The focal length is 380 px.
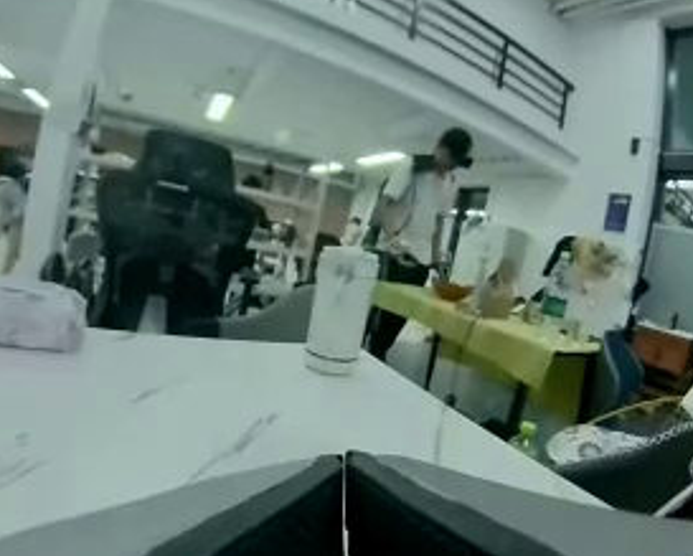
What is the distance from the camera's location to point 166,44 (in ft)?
9.896

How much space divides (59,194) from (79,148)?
15.06 inches

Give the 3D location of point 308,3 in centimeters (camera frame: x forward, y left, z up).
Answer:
(270.0, 29.3, 222.6)

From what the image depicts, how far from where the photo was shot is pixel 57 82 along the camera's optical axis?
208.6 cm

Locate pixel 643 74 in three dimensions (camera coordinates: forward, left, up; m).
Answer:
(3.852, -3.792, 2.545)

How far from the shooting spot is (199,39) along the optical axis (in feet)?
9.435

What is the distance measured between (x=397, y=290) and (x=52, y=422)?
1828 mm

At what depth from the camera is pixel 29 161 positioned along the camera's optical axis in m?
5.354

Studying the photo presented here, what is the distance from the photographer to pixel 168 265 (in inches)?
46.49

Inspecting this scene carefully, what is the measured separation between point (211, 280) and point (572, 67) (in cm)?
599.0

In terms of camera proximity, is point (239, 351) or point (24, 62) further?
point (24, 62)

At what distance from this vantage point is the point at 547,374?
123.2 cm

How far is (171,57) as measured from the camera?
3.300 metres

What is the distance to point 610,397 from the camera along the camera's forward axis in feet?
4.003

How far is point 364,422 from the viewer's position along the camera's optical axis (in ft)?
1.415

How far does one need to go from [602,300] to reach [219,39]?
481.1cm

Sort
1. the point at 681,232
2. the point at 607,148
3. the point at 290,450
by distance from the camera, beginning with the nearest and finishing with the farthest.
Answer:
the point at 290,450
the point at 681,232
the point at 607,148

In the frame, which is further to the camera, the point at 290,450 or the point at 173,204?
the point at 173,204

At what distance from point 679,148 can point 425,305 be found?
454.5 cm

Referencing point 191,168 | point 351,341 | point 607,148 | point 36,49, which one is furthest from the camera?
point 607,148

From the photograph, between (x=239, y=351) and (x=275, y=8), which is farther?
(x=275, y=8)

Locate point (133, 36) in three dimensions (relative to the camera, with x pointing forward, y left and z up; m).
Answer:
(2.880, 1.946, 2.220)

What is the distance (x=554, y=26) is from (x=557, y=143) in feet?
6.327
